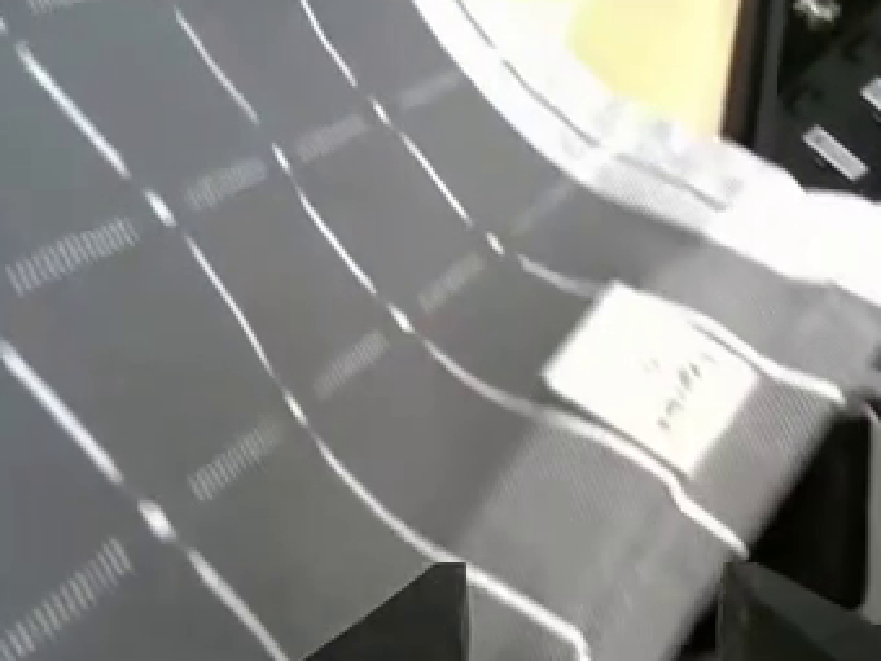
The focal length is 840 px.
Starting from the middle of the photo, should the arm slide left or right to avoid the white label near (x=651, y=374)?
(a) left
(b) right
a
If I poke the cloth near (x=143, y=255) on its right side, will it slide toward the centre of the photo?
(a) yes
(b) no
b
